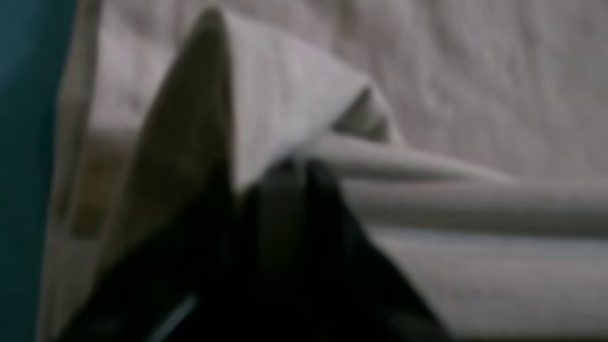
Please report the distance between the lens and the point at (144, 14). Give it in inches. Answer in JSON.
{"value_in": 6.3}
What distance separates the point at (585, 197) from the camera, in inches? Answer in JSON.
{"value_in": 6.5}
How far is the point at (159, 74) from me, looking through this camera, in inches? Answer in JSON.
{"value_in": 6.1}
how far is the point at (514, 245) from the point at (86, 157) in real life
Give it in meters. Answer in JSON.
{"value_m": 0.112}
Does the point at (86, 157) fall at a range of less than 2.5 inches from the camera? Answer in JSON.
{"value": false}
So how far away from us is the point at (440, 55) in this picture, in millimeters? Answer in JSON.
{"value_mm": 178}
